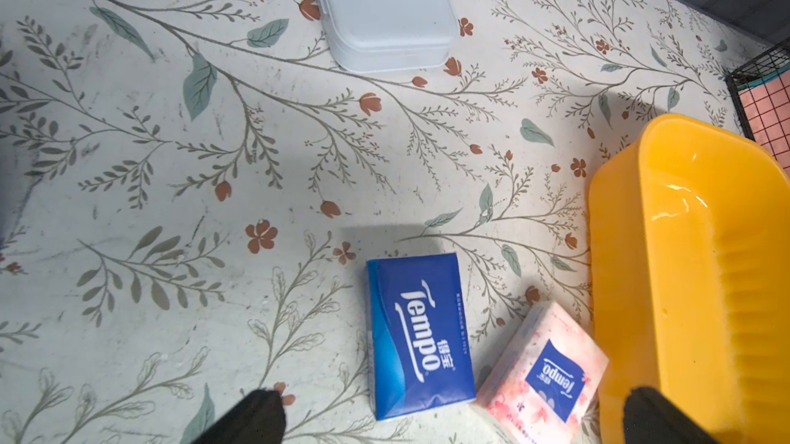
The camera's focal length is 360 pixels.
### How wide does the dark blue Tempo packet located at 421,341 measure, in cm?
5.0 cm

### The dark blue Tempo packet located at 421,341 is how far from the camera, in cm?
18.8 cm

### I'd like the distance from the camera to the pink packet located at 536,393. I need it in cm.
20.2 cm

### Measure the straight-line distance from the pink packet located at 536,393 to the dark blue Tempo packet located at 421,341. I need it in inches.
2.8 in

